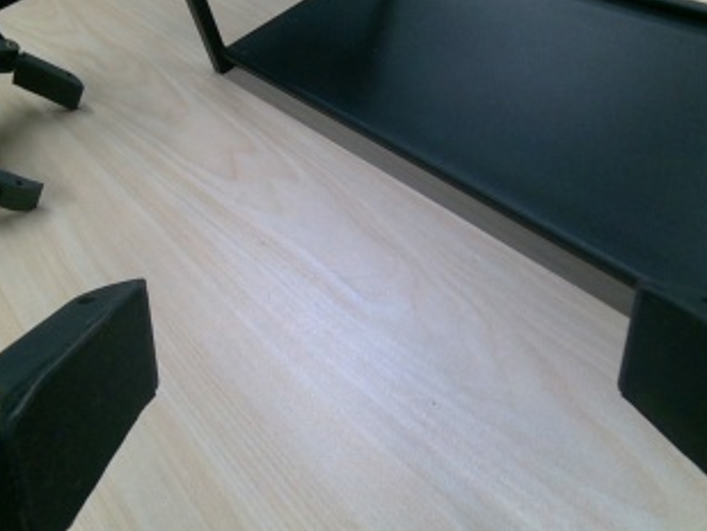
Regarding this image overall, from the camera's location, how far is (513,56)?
0.280m

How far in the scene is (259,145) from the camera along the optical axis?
0.276 metres

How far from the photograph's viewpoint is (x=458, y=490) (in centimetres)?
16.3

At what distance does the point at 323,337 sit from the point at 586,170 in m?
0.140

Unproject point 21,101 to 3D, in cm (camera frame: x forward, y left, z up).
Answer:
(33.5, 22.8, 11.3)

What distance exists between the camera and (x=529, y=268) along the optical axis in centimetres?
21.0

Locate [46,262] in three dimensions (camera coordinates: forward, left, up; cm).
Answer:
(24.2, 15.2, 0.2)

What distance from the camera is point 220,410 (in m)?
0.187

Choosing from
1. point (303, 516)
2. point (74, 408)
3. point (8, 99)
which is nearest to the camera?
point (74, 408)

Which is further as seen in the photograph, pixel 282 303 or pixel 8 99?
pixel 8 99

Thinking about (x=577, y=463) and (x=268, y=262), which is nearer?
(x=577, y=463)

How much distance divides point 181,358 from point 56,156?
17.5 centimetres

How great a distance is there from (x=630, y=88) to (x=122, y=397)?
0.895ft

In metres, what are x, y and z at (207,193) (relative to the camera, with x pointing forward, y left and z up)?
(0.259, 0.077, 0.038)

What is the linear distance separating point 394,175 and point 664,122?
13.0 cm

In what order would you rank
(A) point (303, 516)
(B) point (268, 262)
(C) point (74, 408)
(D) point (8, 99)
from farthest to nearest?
(D) point (8, 99) > (B) point (268, 262) > (A) point (303, 516) > (C) point (74, 408)

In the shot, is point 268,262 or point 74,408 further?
point 268,262

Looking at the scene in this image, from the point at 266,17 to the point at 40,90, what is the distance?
0.528 ft

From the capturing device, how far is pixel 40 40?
38.6cm

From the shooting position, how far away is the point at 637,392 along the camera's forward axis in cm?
9.2

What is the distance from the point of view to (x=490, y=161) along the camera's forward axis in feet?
0.774

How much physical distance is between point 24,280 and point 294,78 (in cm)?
18.0

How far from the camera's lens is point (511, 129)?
24.7 centimetres
